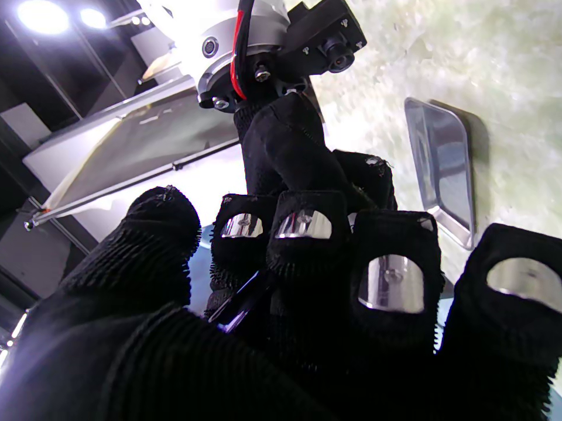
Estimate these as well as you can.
- How far off is the tray at (442, 170) from whoever took this picture, in metres? Format: JSON
- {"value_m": 0.416}
- Which is nearer to the camera, would you say: the point at (26, 239) or the point at (134, 385)? Format: JSON
- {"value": "point at (134, 385)"}
- how far between the point at (26, 80) and the tray at (442, 170)
(in metres) Format: JSON
- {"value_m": 4.949}
- Please identify which of the point at (393, 120) and the point at (26, 80) is nearest the camera. Format: JSON
- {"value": "point at (393, 120)"}
